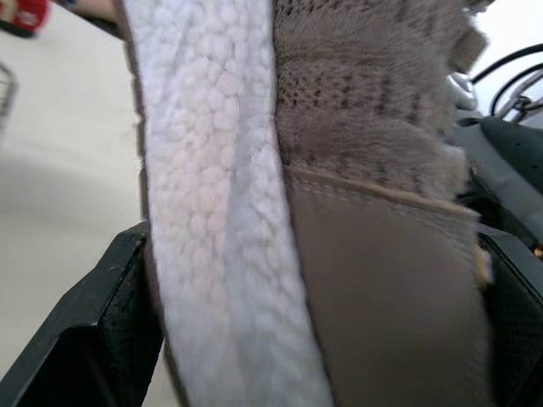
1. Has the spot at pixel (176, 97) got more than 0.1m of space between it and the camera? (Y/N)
N.
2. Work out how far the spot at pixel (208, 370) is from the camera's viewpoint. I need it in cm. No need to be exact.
6
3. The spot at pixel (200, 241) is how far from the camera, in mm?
64
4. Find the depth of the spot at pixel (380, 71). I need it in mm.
62
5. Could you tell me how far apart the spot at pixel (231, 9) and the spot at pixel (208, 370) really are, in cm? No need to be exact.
7
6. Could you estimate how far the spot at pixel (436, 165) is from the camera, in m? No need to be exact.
0.06
